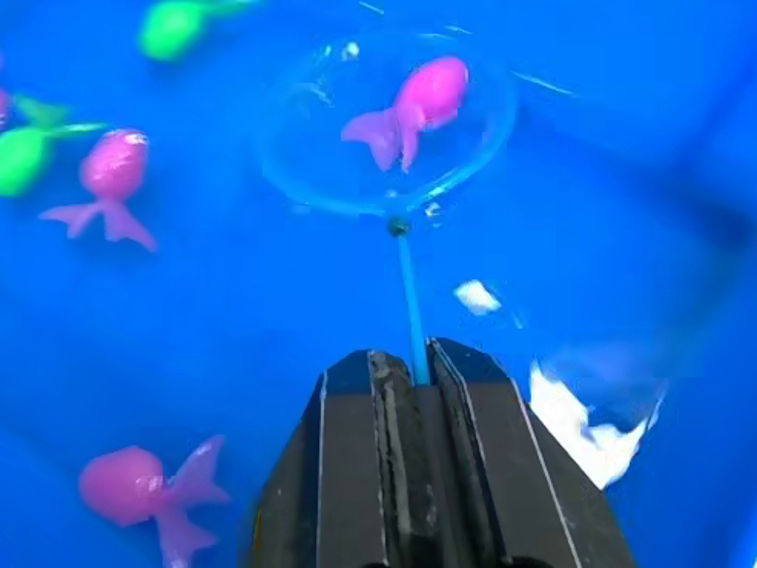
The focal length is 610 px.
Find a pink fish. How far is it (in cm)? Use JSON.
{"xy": [429, 100], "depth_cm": 16.2}
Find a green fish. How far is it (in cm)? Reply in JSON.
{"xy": [19, 154], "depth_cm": 19.3}
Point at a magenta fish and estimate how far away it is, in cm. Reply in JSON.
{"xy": [111, 172], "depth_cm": 18.2}
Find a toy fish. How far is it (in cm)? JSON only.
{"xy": [125, 487], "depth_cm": 14.6}
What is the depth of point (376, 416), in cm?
7.1
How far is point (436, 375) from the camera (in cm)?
8.5
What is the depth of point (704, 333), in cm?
14.9
